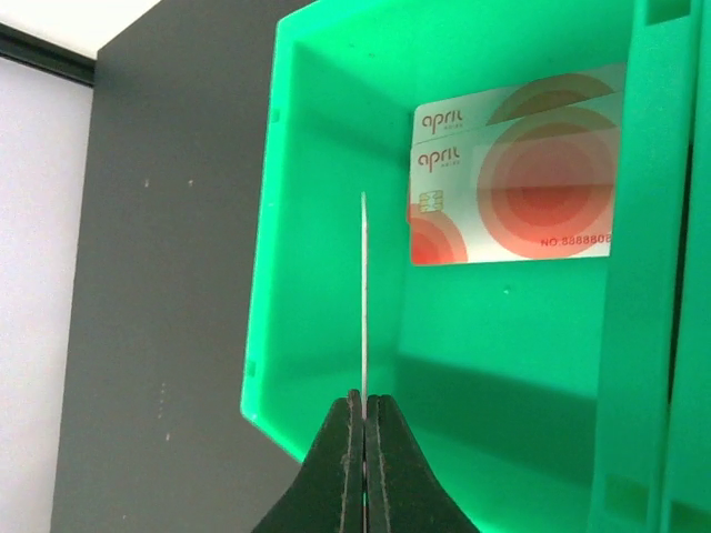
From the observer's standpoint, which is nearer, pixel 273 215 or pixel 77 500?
pixel 273 215

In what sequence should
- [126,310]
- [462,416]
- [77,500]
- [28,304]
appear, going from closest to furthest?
[462,416]
[126,310]
[77,500]
[28,304]

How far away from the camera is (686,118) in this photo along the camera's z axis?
7.4 cm

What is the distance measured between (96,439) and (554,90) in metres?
0.508

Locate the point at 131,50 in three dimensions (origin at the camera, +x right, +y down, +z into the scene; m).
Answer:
(-0.237, -0.235, 0.464)

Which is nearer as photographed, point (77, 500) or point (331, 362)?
point (331, 362)

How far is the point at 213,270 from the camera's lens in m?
0.319

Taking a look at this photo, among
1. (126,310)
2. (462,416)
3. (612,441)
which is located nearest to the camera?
(612,441)

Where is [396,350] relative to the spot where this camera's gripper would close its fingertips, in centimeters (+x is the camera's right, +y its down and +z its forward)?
(1.8, 0.4, 10.1)

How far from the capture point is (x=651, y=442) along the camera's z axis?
0.244 feet

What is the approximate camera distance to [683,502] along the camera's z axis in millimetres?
70

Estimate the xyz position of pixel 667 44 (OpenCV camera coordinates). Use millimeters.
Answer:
(57, -40, 77)

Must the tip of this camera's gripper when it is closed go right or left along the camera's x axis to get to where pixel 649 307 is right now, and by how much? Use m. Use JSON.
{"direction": "right", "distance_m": 0.050}

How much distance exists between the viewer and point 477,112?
0.173 m

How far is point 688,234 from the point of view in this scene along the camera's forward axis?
2.88 inches

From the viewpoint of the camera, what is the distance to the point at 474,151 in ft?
0.565

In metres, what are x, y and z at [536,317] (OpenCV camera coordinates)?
(0.069, 0.018, 0.161)

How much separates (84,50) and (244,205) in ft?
1.451

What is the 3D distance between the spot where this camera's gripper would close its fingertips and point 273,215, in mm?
78

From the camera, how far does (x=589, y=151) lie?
146 millimetres

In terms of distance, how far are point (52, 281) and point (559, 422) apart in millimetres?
630

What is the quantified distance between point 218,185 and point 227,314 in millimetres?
97

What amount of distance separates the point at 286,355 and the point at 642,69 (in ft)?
0.410

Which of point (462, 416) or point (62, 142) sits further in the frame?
point (62, 142)

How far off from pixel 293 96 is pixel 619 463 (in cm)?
13.5

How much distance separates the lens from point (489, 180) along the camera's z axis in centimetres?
16.8

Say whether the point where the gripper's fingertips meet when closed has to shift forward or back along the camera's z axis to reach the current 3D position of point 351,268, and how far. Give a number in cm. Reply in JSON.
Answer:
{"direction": "forward", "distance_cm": 7.5}
